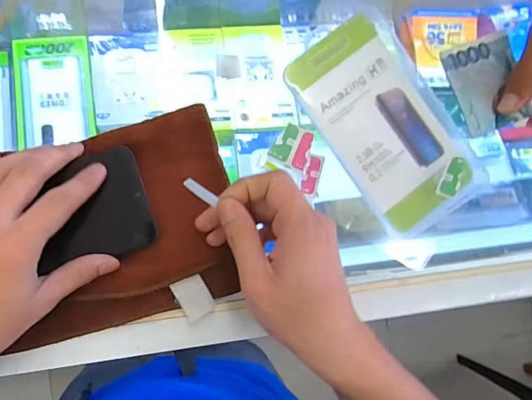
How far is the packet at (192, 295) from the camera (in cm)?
32.0
